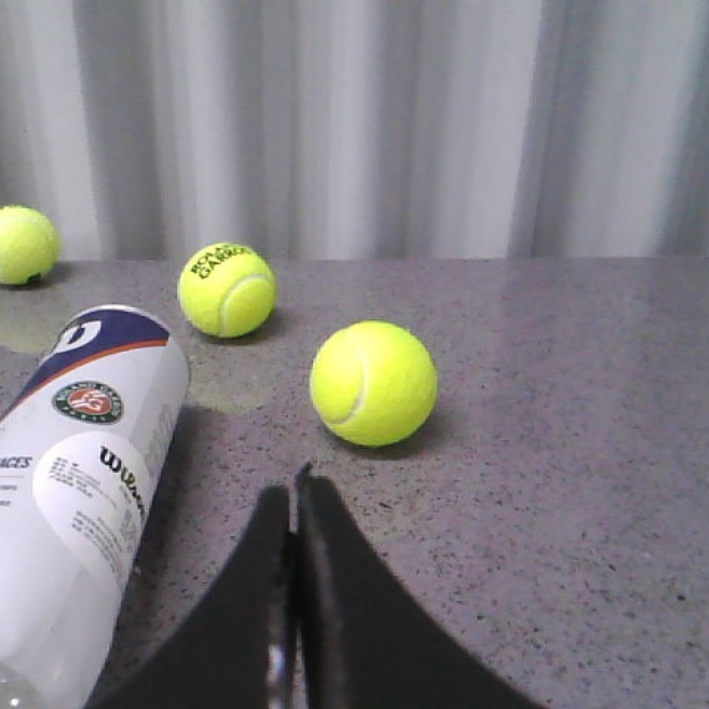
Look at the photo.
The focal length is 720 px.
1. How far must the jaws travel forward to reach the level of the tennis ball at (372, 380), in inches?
8.6 in.
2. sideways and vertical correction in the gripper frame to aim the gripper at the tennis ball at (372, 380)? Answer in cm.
To center the tennis ball at (372, 380) on the tool axis, the gripper moves 4.0 cm to the right and 6.9 cm down.
